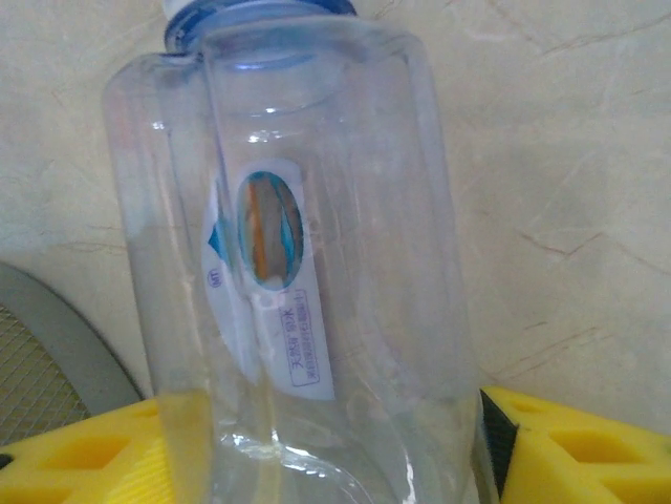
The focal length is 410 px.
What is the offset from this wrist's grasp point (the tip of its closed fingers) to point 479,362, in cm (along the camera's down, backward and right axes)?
(-1.0, -0.1, 3.2)

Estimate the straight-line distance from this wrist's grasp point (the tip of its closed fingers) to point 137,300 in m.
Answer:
0.076

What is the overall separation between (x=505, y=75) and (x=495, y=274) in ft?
0.136

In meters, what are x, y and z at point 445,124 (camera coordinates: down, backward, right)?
(-0.028, -0.090, 0.025)

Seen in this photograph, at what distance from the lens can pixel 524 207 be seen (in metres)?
0.086

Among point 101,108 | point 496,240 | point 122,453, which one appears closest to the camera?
point 122,453

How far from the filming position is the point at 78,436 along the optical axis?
69 millimetres

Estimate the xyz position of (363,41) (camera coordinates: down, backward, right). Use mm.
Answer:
(-46, -90, 7)

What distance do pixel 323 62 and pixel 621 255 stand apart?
7.3 centimetres

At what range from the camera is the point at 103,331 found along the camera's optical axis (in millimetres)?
143

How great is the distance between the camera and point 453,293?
0.300 feet

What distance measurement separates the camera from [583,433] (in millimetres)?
69

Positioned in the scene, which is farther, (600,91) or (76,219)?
(76,219)

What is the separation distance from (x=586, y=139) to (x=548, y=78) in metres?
0.014

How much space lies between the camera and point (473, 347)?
94 mm

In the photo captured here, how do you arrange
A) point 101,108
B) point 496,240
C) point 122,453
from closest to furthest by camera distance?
1. point 122,453
2. point 496,240
3. point 101,108

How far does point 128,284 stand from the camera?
0.135 meters

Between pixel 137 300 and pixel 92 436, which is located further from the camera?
pixel 137 300

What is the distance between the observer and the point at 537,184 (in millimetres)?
84

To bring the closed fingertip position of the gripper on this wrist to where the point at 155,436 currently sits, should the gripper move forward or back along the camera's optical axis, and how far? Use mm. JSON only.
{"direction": "back", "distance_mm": 24}

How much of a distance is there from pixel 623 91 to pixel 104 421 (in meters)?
0.113

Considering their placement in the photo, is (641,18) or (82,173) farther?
(82,173)

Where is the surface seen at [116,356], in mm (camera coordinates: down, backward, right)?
(36, -142, -74)

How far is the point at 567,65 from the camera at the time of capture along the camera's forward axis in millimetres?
80

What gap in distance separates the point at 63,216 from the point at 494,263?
0.464 ft

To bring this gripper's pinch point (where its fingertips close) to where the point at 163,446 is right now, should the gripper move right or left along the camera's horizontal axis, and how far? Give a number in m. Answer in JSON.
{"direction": "left", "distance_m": 0.030}

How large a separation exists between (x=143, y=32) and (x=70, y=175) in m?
0.055
